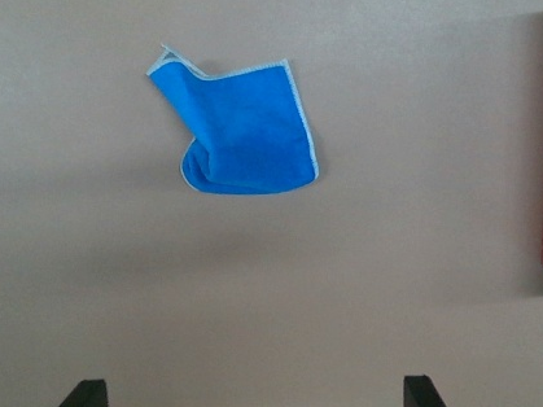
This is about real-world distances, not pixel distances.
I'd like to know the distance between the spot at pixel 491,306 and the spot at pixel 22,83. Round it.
0.62 metres.

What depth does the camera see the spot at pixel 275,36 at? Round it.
0.56 metres.

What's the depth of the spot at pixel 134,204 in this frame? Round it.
0.61 metres.

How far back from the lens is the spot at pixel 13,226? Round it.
0.63 metres.

